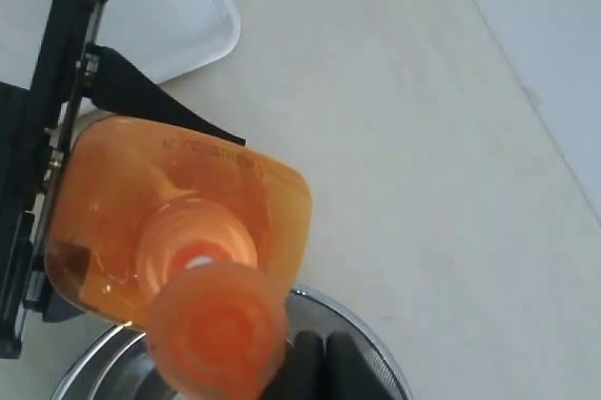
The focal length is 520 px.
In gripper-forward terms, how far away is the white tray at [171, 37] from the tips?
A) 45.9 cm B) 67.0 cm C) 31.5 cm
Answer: C
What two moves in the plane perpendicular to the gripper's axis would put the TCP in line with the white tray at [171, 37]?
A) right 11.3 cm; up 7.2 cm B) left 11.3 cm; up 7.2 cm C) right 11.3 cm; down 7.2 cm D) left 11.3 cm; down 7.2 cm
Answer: B
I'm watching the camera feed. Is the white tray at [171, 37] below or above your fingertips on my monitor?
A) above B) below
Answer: A
